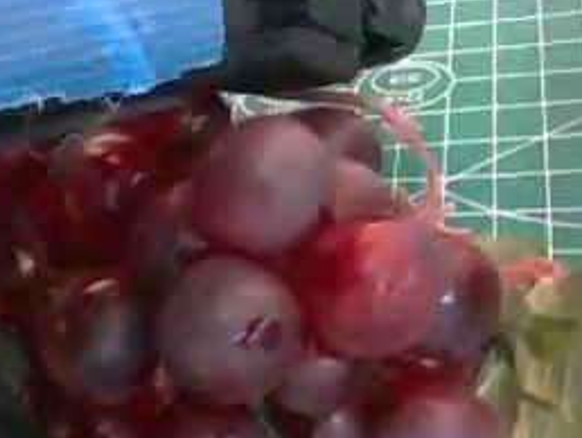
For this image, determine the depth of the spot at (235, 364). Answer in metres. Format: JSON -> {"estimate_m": 0.104}
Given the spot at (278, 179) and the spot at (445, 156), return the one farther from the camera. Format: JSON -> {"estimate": "spot at (445, 156)"}
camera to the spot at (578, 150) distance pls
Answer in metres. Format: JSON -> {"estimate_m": 0.174}
